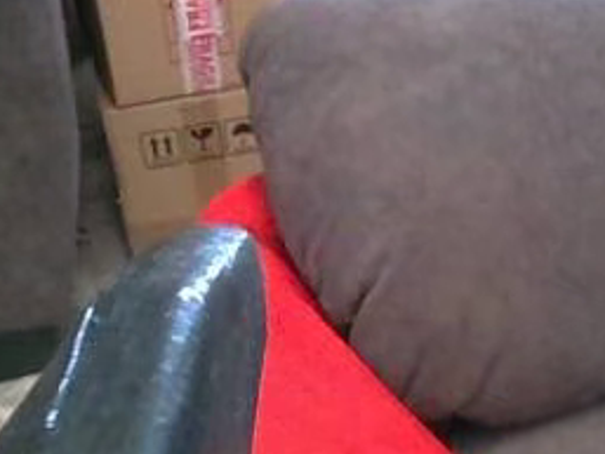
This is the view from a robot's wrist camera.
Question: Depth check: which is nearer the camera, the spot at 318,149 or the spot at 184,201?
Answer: The spot at 318,149.

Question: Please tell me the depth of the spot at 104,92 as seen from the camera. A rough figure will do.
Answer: 1.13 metres.

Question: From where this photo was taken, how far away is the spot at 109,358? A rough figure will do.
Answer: 0.07 metres.

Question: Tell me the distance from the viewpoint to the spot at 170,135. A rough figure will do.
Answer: 1.15 metres.

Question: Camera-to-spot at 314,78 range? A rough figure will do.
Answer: 0.43 metres.

